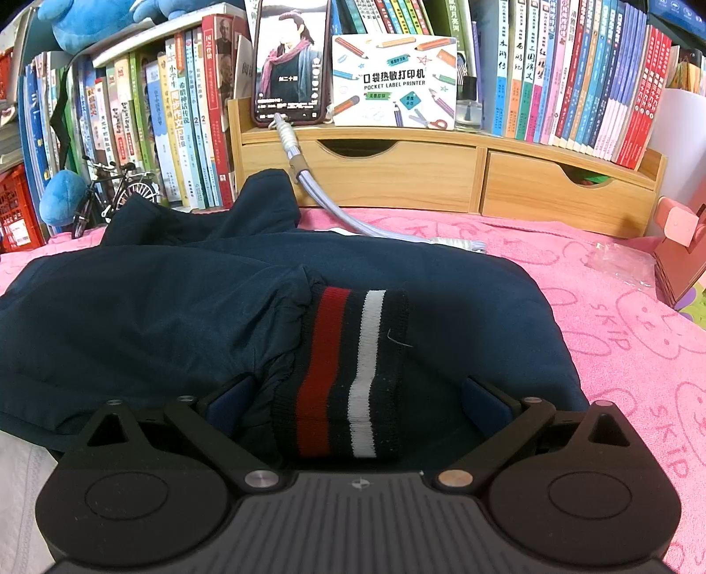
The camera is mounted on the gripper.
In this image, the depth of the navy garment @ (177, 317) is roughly 15 centimeters.
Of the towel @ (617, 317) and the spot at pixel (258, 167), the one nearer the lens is the towel @ (617, 317).
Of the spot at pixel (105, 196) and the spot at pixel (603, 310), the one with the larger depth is the spot at pixel (105, 196).
